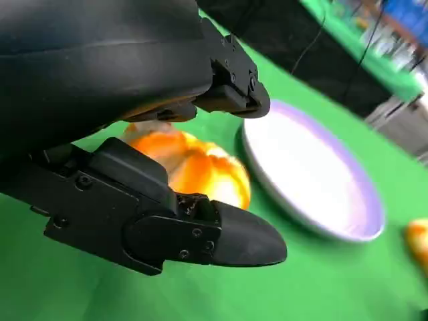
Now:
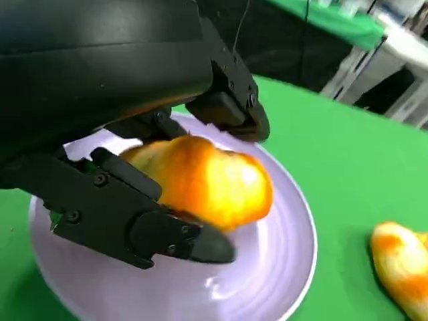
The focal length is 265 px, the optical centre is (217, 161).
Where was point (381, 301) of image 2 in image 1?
[410, 264]
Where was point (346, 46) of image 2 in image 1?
[385, 94]
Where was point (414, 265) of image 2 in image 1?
out of view
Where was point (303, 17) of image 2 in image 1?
[358, 60]
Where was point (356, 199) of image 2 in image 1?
[394, 204]
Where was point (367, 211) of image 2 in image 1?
[401, 214]
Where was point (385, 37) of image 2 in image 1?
[421, 94]
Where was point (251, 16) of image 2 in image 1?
[316, 47]
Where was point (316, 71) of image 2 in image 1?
[354, 108]
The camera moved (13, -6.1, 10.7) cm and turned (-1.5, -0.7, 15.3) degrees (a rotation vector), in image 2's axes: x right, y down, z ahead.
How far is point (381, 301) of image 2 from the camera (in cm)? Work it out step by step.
In image 1: (410, 264)
Lens distortion: small
Corrected for the turn = (410, 264) rotated by (1.5, 0.7, -15.3) degrees = (433, 202)
Disparity in y = 202 − 301 = -99 px
Pixels from centre = 202 − 161 = 41 px
Depth = (focal length × move down − pixels from centre × move ahead) ÷ disparity = (265 × (-6.1) − 41 × 10.7) ÷ (-99) = (-1616.5 − 438.7) ÷ (-99) = -2055.2 ÷ (-99) = 20.8 cm
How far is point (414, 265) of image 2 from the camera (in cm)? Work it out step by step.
In image 1: out of view, so can't triangulate
Depth ≈ 20.0 cm
